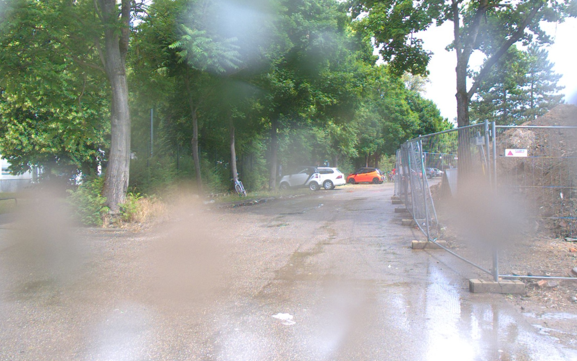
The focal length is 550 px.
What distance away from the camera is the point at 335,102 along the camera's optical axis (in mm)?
26691

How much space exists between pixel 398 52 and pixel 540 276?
12.7m

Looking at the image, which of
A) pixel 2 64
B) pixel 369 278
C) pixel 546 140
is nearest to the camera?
pixel 369 278

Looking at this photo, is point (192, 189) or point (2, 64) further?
point (192, 189)

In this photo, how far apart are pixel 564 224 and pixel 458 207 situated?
92.6 inches

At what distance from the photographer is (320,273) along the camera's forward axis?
317 inches

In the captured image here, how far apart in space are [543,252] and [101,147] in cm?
2402

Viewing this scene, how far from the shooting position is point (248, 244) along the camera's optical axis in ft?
36.2

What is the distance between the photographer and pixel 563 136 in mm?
26494

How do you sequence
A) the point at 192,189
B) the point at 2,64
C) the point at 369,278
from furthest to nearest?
1. the point at 192,189
2. the point at 2,64
3. the point at 369,278

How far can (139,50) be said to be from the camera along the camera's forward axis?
16479 millimetres

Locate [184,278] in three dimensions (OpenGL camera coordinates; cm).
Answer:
(-147, -131, -781)

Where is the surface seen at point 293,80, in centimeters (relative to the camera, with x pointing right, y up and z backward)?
(23, 424, -2462)

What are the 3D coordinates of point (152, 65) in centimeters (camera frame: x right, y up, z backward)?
(-424, 340, -1718)

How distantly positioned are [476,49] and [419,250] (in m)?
10.0

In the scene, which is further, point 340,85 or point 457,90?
point 340,85

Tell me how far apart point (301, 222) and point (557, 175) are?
769cm

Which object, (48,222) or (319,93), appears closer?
(48,222)

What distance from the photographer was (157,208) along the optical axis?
1488 cm

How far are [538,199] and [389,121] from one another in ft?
174

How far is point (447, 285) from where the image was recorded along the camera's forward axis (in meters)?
7.10

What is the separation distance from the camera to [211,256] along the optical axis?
959 cm

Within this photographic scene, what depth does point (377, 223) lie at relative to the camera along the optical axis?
548 inches
